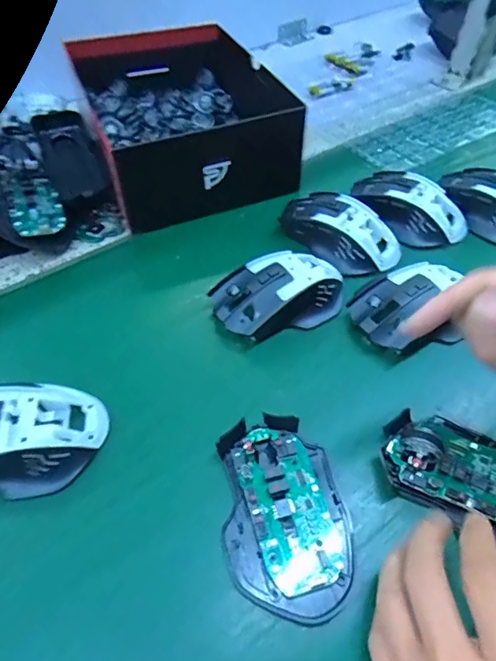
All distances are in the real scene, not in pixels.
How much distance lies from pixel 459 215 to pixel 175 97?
371mm

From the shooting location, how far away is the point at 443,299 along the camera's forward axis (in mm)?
250

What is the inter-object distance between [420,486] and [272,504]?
0.303 ft

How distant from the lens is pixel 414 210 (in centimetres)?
43.5

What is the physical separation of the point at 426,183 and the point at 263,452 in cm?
31.0

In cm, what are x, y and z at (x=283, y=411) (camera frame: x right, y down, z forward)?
(2.7, 6.1, 35.8)

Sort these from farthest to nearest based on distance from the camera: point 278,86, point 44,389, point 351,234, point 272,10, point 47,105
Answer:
point 272,10 > point 47,105 > point 278,86 > point 351,234 > point 44,389

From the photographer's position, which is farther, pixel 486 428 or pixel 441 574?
pixel 486 428

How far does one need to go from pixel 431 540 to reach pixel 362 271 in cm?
24.0

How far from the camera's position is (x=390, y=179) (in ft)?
1.51

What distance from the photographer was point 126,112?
55.8 cm

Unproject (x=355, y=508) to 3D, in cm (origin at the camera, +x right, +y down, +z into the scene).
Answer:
(6.6, 11.0, 29.0)

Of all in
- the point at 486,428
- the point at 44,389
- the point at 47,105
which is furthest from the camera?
the point at 47,105

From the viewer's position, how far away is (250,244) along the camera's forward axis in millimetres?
446

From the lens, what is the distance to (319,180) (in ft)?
1.82

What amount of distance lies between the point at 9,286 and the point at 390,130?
0.47m

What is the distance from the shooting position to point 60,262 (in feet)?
1.41

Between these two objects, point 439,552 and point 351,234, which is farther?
point 351,234

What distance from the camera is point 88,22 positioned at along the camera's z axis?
1.31 metres

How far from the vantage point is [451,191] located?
1.521 ft

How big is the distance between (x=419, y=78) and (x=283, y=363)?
53.9 centimetres

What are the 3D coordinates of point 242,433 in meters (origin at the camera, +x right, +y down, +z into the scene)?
(-0.003, 0.068, 0.311)

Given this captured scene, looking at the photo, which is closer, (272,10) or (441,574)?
(441,574)
